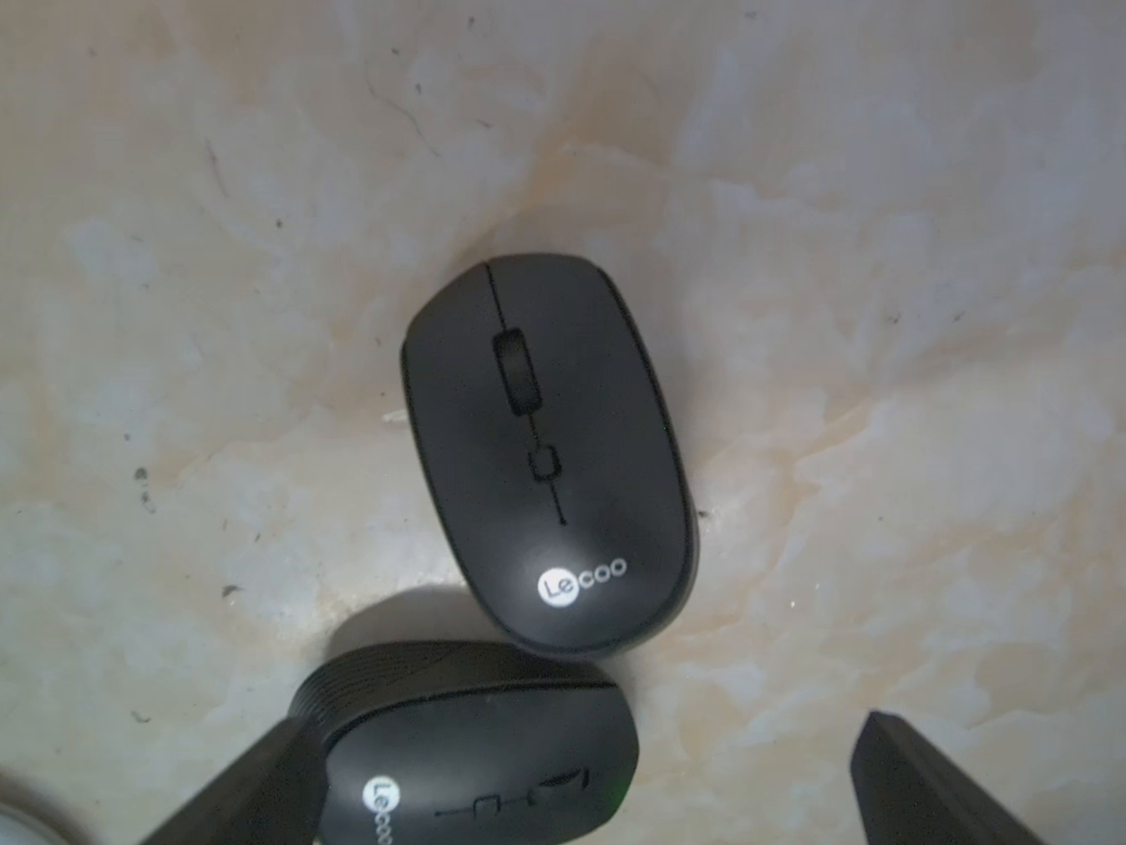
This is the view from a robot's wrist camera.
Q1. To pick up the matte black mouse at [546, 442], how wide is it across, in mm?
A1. 53 mm

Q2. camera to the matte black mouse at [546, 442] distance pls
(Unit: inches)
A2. 4.6 in

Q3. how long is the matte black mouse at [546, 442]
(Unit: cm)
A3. 8.5 cm

